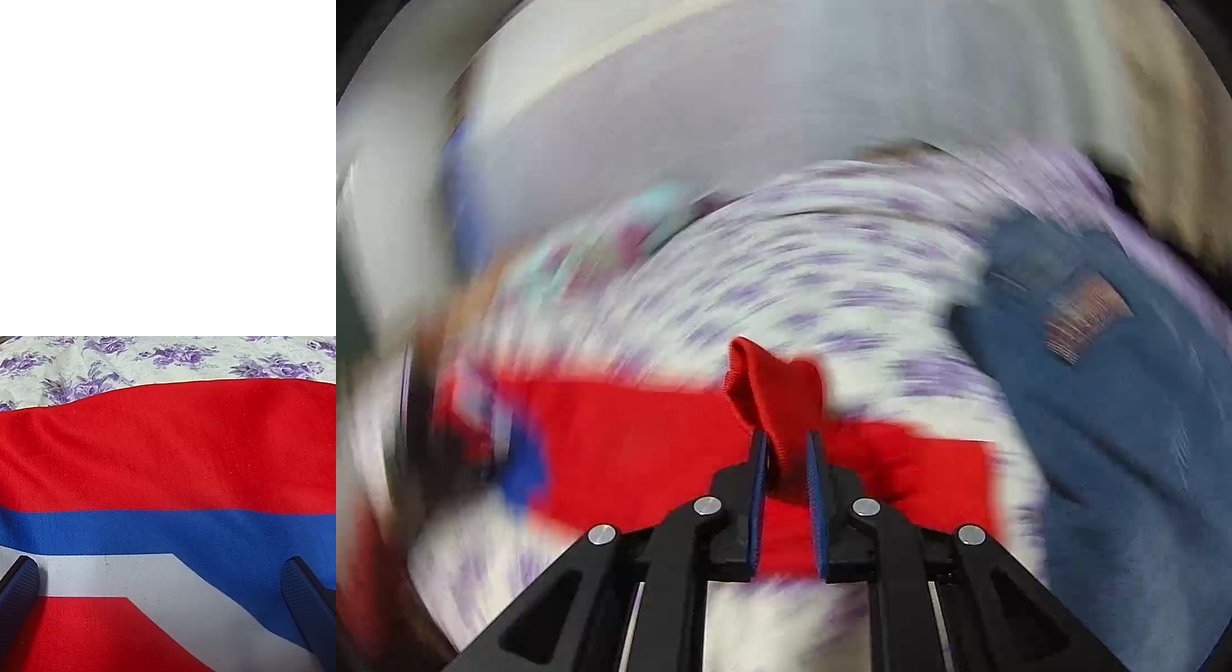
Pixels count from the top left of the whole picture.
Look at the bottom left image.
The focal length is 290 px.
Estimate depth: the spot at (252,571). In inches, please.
I'd say 4.2 inches.
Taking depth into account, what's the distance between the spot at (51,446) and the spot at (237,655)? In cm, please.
It comes to 11.9 centimeters.
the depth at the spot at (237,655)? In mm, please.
89 millimeters, roughly.
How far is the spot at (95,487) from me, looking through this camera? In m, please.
About 0.124 meters from the camera.
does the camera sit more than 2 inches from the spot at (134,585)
Yes.
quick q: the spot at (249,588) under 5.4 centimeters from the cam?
No.
